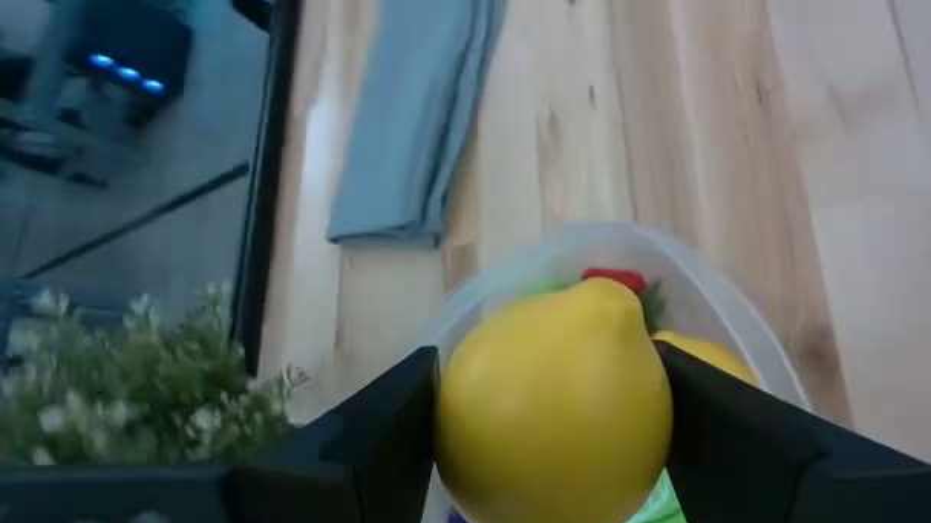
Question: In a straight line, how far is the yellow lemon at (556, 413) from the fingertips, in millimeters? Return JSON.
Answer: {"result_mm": 32}

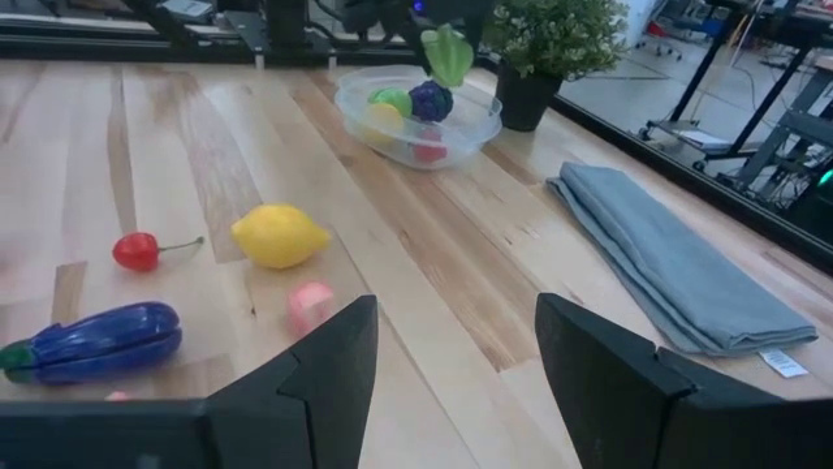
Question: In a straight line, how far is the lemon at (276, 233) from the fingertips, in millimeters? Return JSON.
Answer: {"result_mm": 190}

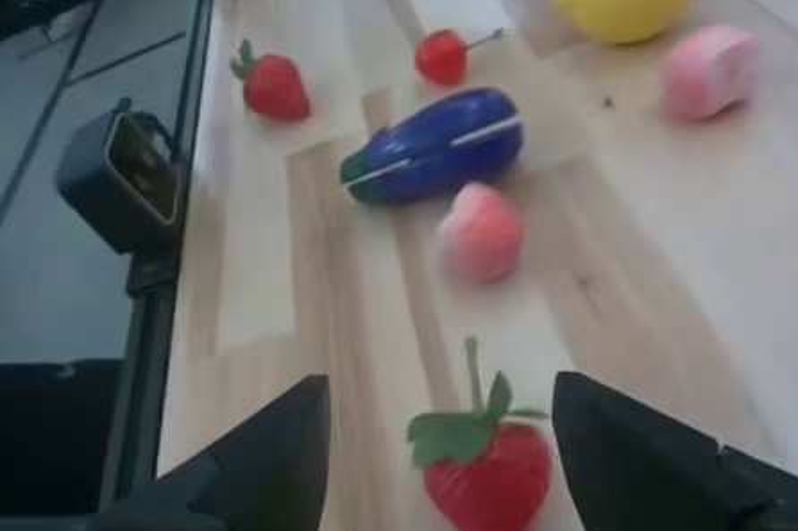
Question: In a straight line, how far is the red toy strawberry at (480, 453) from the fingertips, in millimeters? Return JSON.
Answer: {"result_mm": 31}

